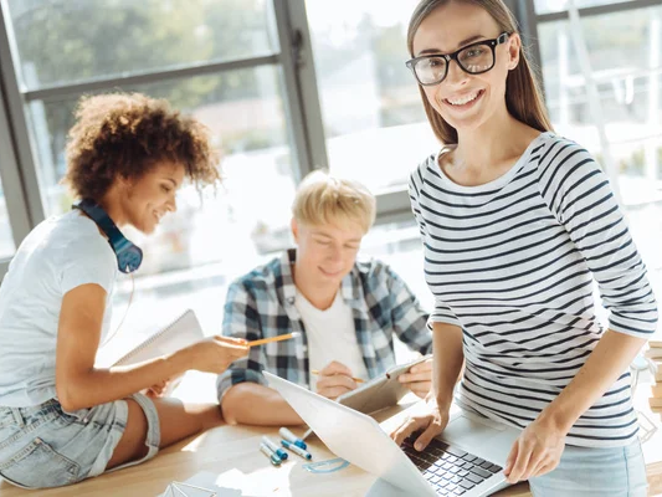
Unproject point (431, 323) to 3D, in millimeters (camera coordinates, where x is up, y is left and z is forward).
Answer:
(-151, -202, 1562)

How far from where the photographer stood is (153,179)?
198 cm

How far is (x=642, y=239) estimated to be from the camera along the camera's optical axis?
3.06m

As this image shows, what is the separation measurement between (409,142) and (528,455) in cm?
224

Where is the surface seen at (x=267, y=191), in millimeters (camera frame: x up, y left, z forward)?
(229, 257, 3166)

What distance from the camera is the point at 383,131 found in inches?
127

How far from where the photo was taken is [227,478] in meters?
1.56

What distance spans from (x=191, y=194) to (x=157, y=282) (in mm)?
375

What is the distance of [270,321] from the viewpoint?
2.13 metres

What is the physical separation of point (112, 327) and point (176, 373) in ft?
4.35

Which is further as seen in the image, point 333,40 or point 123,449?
point 333,40

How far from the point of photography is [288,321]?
7.08 ft

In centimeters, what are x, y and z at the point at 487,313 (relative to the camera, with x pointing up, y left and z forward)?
(-11, -27, 136)

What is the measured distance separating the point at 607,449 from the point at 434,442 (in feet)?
1.04

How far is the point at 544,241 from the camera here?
4.13 ft

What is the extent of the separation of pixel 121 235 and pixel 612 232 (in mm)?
1138

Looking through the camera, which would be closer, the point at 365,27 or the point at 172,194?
the point at 172,194

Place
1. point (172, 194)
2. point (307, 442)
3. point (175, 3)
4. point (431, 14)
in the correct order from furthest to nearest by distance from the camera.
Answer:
point (175, 3) > point (172, 194) > point (307, 442) > point (431, 14)

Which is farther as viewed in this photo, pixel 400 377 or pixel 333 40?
pixel 333 40

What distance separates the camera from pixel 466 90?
1309 mm

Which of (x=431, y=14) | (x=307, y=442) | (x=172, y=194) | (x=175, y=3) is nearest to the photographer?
(x=431, y=14)

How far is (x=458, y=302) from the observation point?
54.8 inches

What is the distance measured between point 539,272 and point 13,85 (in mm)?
2223
